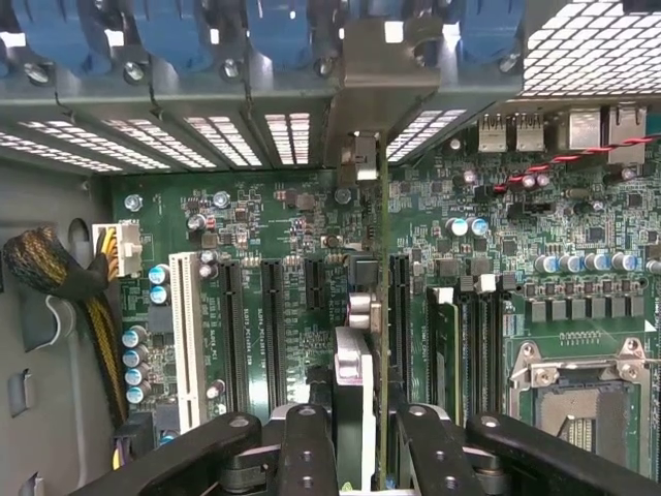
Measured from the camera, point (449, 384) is 19 centimetres away.
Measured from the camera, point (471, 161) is 20 centimetres away.
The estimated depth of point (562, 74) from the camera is 14 centimetres.
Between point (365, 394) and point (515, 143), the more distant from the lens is point (515, 143).
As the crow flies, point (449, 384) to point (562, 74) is 13 centimetres.
